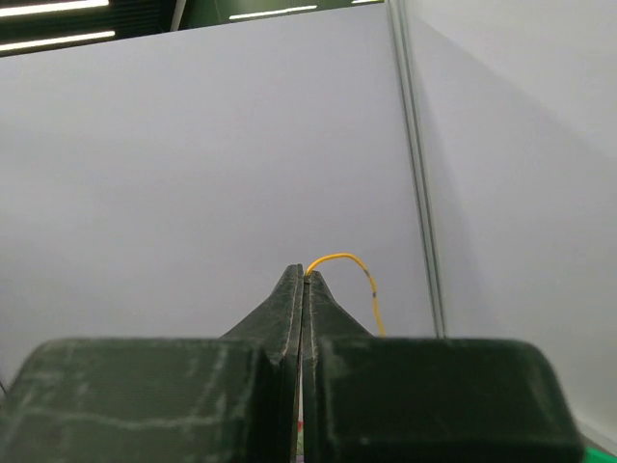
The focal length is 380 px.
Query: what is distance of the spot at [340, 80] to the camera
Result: Estimated at 34.0 in.
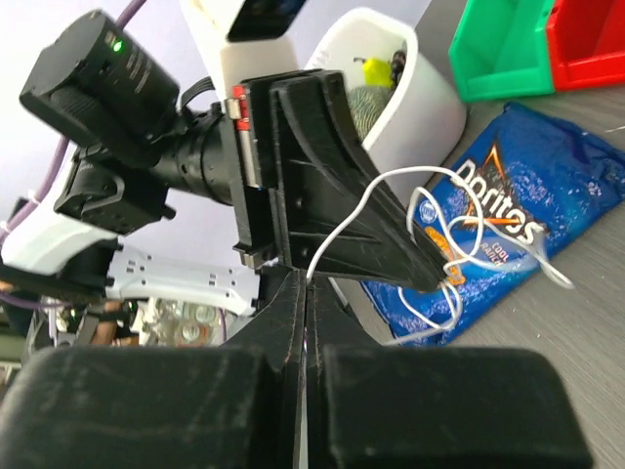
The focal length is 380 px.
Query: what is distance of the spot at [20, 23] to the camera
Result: Estimated at 21.4 in.
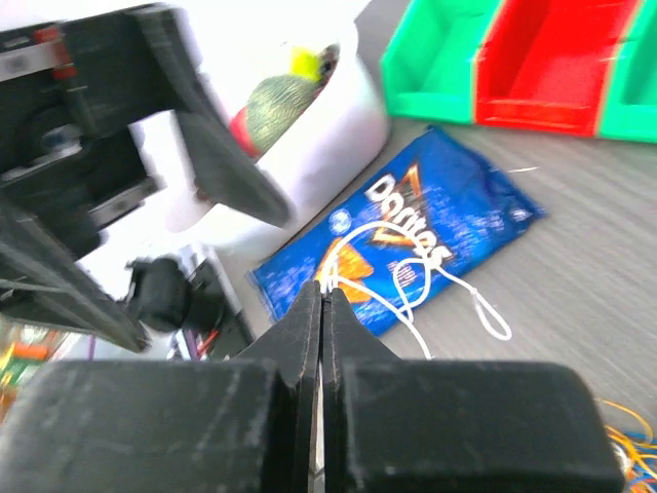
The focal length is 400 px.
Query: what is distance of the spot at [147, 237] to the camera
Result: Estimated at 31.5 in.
